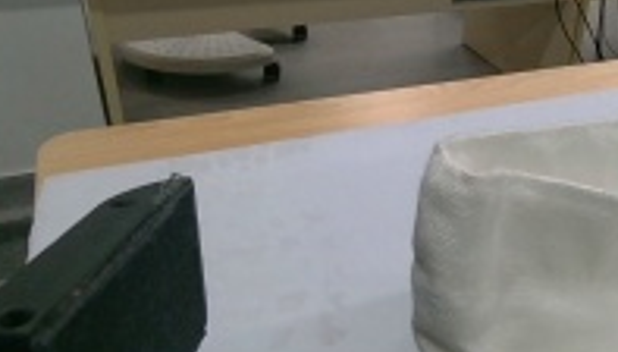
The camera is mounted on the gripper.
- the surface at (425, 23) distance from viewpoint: 239 centimeters
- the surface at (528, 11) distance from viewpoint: 184 centimeters
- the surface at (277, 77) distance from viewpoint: 201 centimeters
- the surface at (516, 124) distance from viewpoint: 47 centimeters
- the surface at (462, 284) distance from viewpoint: 15 centimeters
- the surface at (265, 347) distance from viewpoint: 30 centimeters
